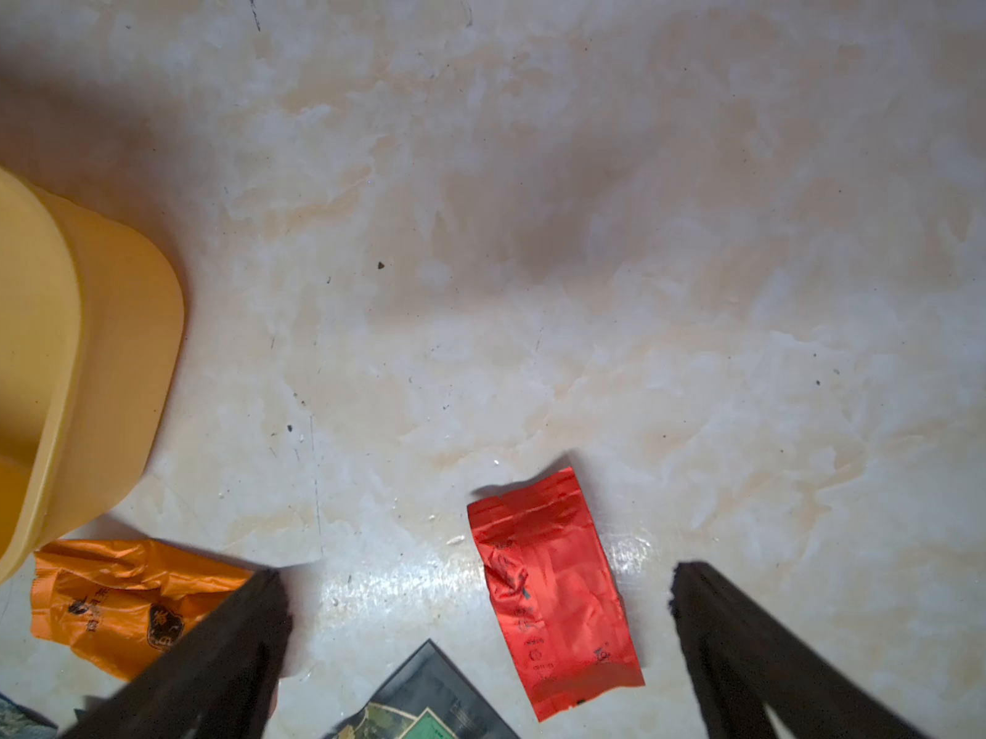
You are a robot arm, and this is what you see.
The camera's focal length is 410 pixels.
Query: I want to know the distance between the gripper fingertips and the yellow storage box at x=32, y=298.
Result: roughly 11.2 in
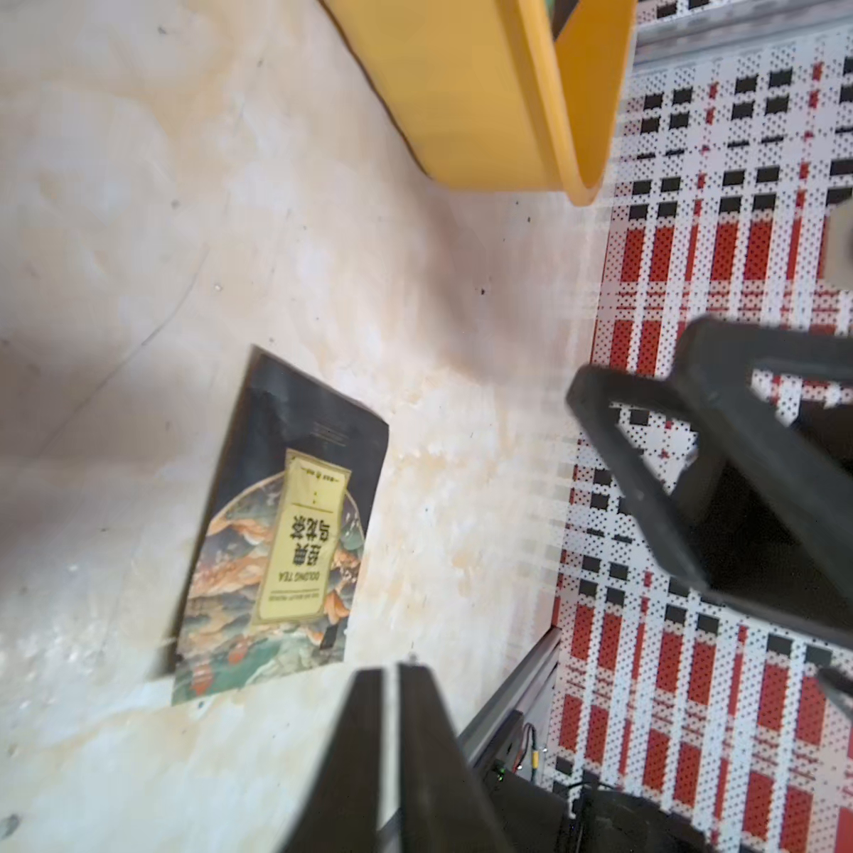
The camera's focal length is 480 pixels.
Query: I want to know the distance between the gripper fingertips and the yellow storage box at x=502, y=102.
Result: roughly 6.1 in
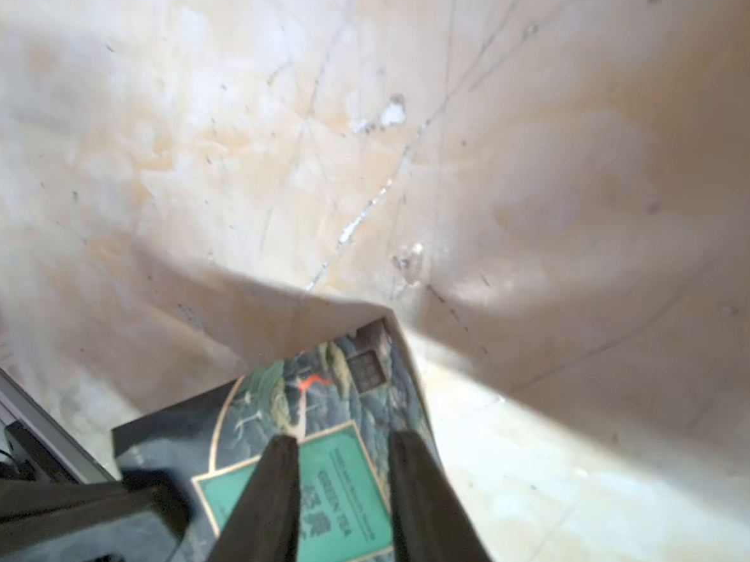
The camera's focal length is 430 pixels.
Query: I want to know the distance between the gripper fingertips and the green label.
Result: roughly 1.0 in
